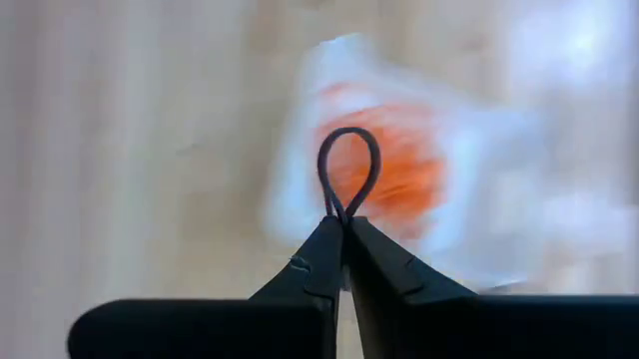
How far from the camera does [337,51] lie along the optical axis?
0.293 metres

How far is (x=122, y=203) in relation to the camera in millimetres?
252

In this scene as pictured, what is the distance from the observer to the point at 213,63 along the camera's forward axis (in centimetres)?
26.9

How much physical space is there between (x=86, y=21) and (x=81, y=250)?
17.7 centimetres

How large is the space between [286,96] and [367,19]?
10.8 centimetres

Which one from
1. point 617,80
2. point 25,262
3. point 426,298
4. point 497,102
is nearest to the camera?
point 426,298

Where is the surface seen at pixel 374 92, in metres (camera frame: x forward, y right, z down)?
(0.294, 0.052, -0.078)

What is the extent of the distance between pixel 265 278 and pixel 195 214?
0.259ft

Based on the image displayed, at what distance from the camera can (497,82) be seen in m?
0.329

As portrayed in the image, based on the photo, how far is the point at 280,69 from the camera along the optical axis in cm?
28.1

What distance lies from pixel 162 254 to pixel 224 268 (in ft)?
0.163

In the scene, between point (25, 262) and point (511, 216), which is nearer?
point (25, 262)

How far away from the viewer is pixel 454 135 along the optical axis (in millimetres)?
312

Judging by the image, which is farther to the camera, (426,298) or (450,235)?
(450,235)

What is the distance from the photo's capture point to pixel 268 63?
0.914 feet

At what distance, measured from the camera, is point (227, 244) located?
0.269 m

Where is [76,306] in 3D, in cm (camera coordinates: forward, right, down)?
(24.4, -18.3, 9.7)

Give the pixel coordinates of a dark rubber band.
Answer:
(348, 164)
